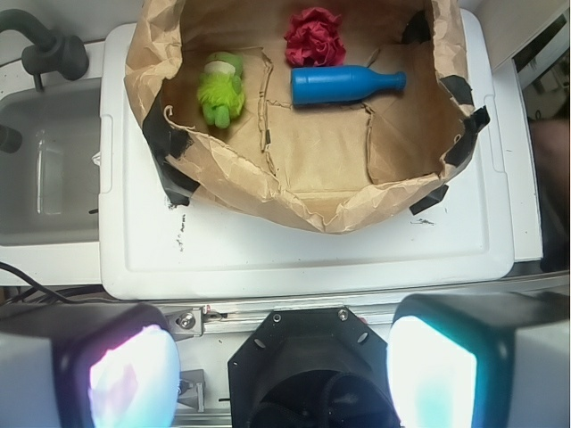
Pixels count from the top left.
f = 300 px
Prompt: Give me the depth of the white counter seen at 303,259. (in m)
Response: It's about 0.286 m away.

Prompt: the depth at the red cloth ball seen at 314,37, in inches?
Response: 10.5 in or so.

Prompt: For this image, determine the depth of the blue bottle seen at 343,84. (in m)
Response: The depth is 0.271 m.

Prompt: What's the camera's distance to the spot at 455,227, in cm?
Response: Estimated at 28.5 cm.

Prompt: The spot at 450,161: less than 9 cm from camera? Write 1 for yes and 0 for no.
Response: 0

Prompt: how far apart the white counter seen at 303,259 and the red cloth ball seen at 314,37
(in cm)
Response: Approximately 21.1 cm.

